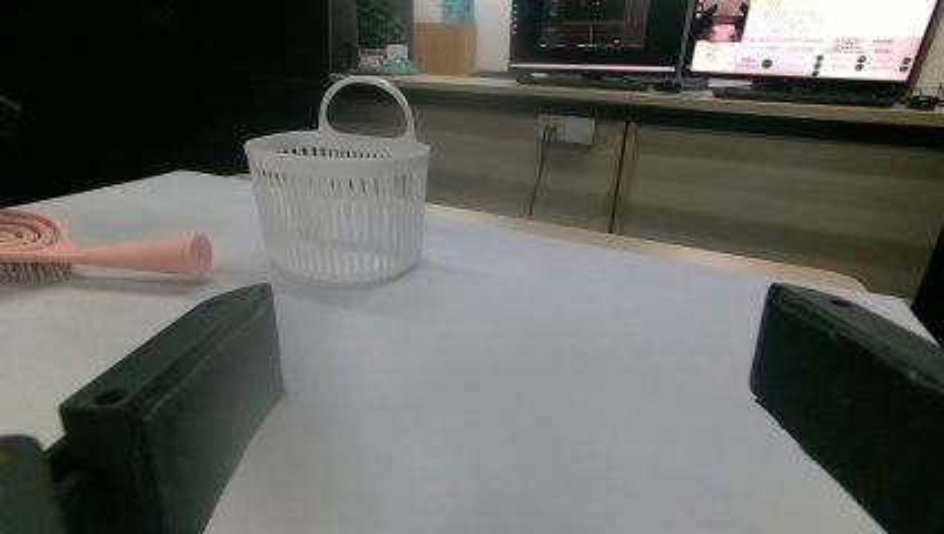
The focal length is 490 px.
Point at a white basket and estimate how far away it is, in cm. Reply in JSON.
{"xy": [339, 183], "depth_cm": 32.0}
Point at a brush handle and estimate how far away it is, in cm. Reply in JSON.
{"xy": [174, 254], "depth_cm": 33.0}
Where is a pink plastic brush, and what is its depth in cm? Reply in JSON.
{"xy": [41, 252], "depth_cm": 33.1}
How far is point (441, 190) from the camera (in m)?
1.725
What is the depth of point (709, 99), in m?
1.316
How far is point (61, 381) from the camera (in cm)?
24.9
